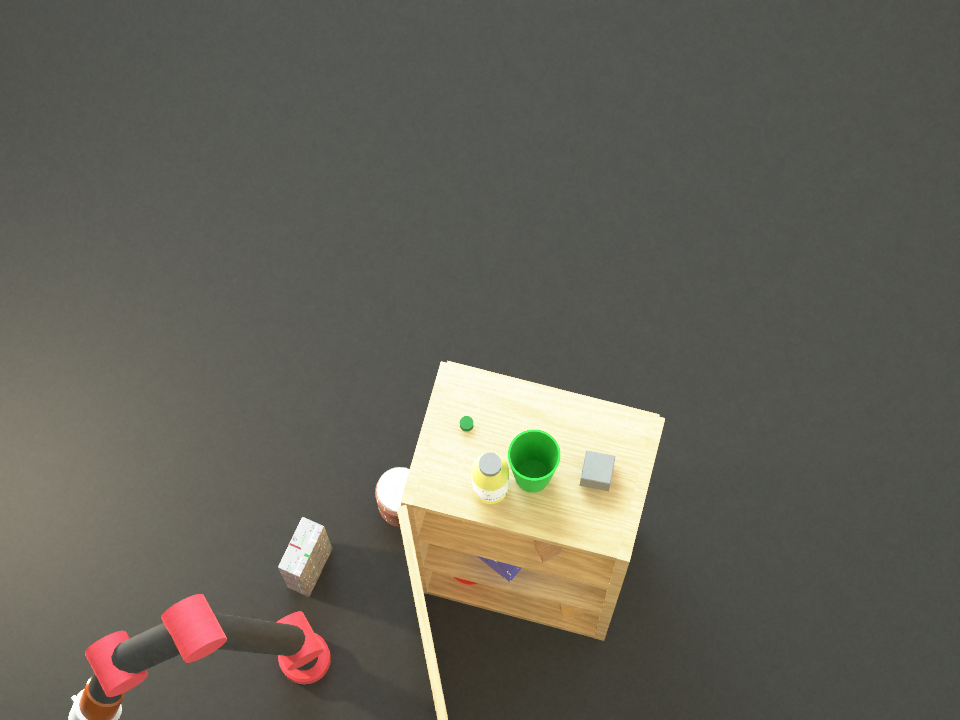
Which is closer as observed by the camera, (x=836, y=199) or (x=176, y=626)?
(x=176, y=626)

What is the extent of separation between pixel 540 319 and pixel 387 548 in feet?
1.605

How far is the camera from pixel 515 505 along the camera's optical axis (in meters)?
2.610

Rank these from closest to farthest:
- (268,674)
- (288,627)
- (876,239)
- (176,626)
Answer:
(176,626) < (288,627) < (268,674) < (876,239)

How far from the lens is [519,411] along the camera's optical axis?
2652 millimetres

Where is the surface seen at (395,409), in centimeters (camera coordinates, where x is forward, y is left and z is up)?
(330.6, 14.7, -8.6)

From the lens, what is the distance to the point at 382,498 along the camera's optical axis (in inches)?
123.96

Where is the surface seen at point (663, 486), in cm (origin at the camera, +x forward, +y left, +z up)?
(326.0, -31.5, -21.7)

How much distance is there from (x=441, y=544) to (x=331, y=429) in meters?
0.553

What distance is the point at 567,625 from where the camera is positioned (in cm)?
316.9

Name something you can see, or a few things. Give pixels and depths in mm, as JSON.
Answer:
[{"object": "bottle", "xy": [490, 478], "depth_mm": 2515}, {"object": "block", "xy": [597, 470], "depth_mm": 2583}]

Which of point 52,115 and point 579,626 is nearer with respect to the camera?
point 579,626

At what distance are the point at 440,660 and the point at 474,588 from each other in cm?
13.2

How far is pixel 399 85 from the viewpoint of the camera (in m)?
3.501

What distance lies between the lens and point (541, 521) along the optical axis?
2.603 m

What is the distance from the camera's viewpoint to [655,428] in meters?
2.643

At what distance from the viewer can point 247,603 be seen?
3.202 metres

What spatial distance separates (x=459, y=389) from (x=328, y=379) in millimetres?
702
